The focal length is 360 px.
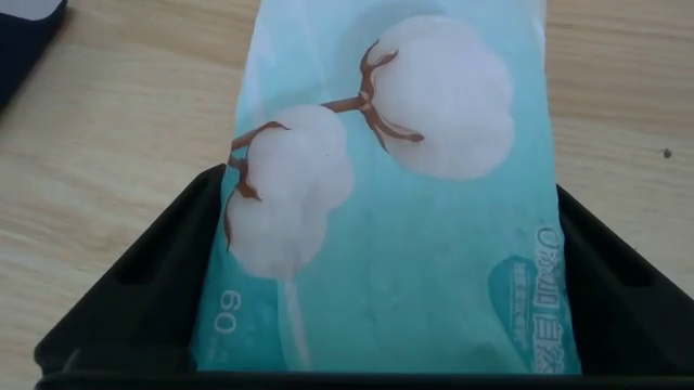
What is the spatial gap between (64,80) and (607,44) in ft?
0.959

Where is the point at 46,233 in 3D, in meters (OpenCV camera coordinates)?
(-0.143, 0.019, 0.171)

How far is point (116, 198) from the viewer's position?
0.571 ft

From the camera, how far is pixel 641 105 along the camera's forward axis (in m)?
0.161

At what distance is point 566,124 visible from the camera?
0.522ft

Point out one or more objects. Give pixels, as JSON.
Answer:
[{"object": "pack", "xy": [390, 239]}]

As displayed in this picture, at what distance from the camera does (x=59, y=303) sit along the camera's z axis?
158 millimetres

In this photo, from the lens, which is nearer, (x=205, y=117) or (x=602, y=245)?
(x=602, y=245)

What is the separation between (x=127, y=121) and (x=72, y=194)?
0.046m

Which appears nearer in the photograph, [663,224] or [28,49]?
[663,224]

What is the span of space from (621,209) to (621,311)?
0.298 feet

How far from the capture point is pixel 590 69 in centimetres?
16.9

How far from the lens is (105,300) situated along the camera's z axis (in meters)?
0.070

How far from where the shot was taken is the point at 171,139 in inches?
7.20

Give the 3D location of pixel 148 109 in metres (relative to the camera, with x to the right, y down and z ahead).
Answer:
(-0.105, -0.046, 0.191)

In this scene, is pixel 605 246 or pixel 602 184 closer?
pixel 605 246

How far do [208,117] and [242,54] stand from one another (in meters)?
0.043

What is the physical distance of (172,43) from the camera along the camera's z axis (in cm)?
20.8
